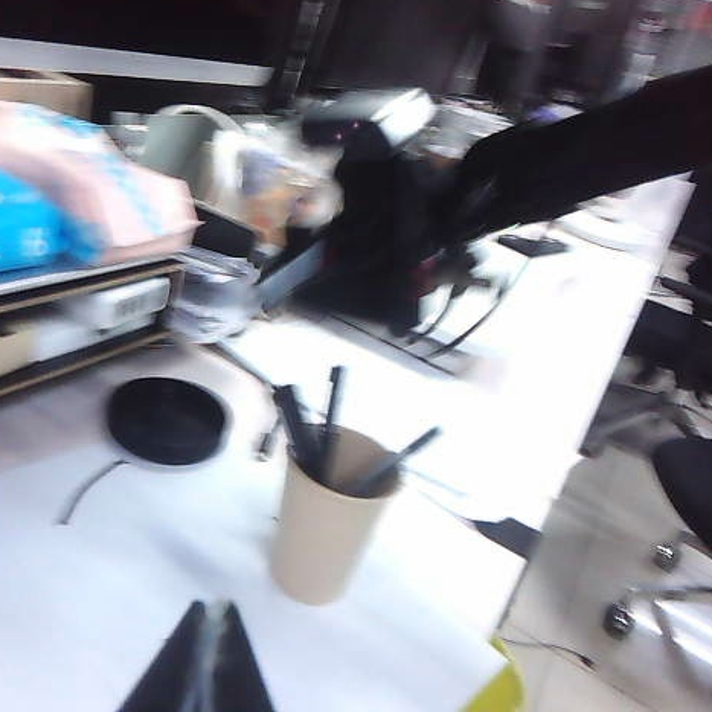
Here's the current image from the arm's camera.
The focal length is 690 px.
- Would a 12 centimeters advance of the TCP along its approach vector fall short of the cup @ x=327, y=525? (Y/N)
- Y
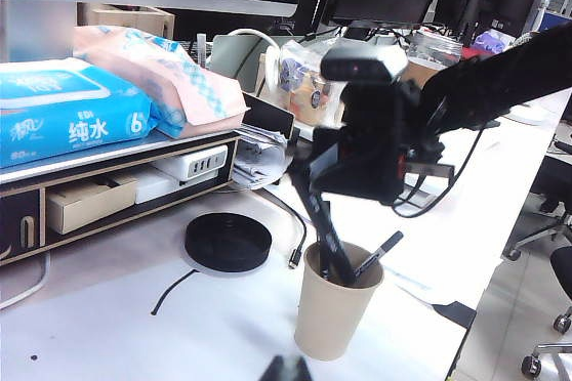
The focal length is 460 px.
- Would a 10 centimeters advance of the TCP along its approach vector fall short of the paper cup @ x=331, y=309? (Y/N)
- Y
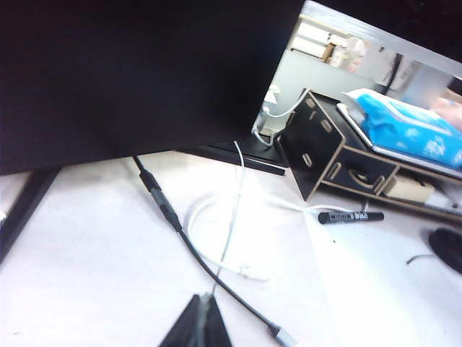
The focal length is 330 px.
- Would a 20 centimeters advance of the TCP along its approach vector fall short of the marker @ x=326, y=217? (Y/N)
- Y
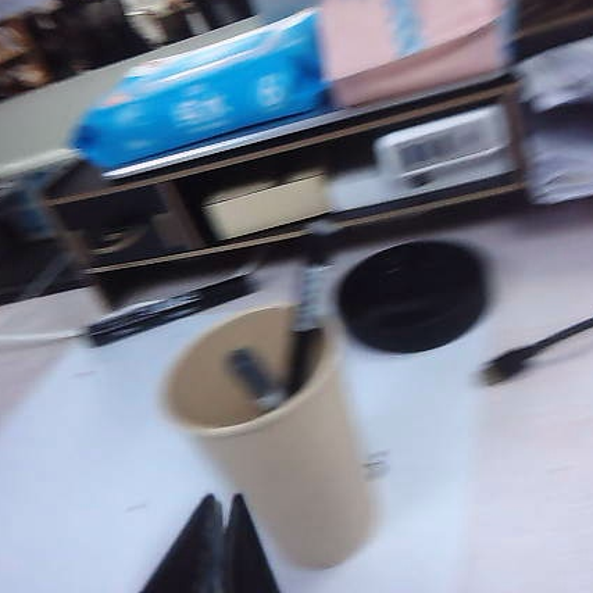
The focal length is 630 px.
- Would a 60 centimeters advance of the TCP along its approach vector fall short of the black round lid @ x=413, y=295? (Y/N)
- N
